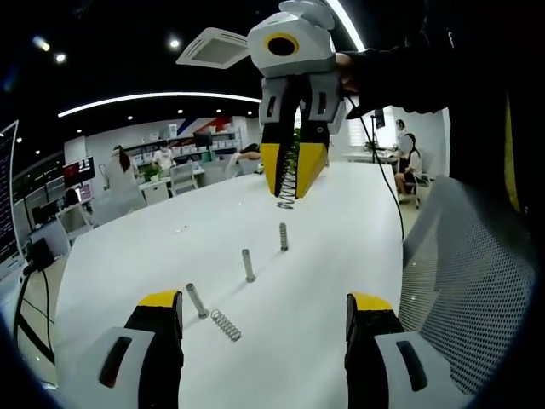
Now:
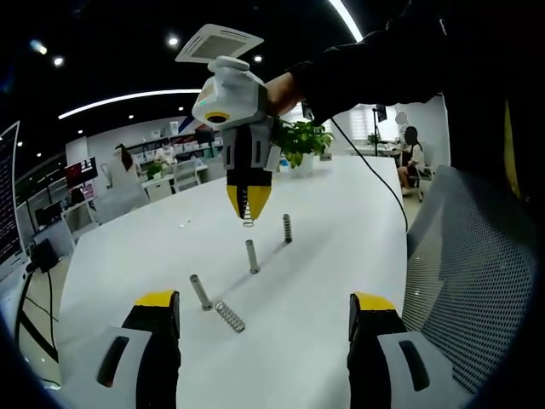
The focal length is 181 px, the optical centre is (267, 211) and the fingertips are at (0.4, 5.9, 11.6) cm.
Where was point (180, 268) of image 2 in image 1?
[177, 274]
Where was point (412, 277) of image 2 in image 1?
[408, 282]
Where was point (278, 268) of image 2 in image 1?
[275, 277]
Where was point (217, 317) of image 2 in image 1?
[213, 325]
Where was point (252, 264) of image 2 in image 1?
[248, 273]
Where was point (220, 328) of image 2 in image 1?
[216, 336]
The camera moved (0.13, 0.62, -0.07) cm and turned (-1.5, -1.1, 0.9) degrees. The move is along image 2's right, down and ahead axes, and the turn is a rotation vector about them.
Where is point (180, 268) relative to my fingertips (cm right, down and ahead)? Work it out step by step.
Same point in image 1: (177, 274)
Lens distortion: too large to triangulate
Estimated depth: about 31.4 cm
Right of the camera: about -17.1 cm
Down from the camera: about 11.4 cm
Offset = (right, down, depth) - fingertips = (-17.1, 11.4, 31.4) - (0.4, 5.9, 11.6) = (-17.5, 5.5, 19.8) cm
Between the fingers? no
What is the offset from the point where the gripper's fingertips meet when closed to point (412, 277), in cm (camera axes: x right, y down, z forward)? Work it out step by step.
Same point in image 1: (408, 282)
Lens distortion: too large to triangulate
Estimated depth: about 20.0 cm
Right of the camera: about 22.7 cm
Down from the camera: about 10.4 cm
Offset = (right, down, depth) - fingertips = (22.7, 10.4, 20.0) - (0.4, 5.9, 11.6) = (22.3, 4.5, 8.4) cm
Between the fingers? no
